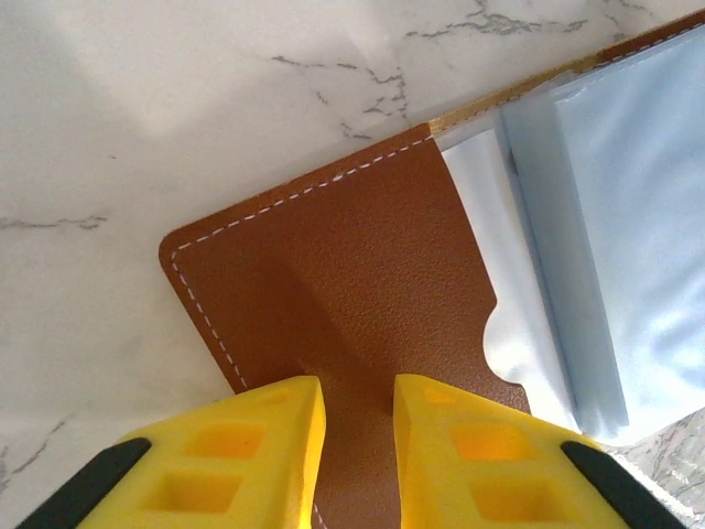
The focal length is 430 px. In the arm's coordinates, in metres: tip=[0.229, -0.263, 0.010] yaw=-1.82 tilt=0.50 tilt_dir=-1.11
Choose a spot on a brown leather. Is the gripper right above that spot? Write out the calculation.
Brown leather: at (344, 276)
Going straight down, the gripper lands at: (355, 397)
Error right in the picture ≈ -0.003 m
Error up in the picture ≈ 0.028 m
Picture right, in the arm's axes = (cos(yaw), sin(yaw)) = (cos(-1.82), sin(-1.82)) = (-0.247, -0.969)
Picture up, in the arm's axes = (-sin(yaw), cos(yaw)) = (0.969, -0.247)
Move = error right × picture right + error up × picture up = -0.003 × (-0.247, -0.969) + 0.028 × (0.969, -0.247) = (0.028, -0.004) m
Goal = tip + move = (0.229, -0.263) + (0.028, -0.004) = (0.257, -0.267) m
Length of the move = √(0.028² + (-0.004)²) = 0.028 m
Lined up (within 0.02 m)? 0.028 ≥ 0.02, so no
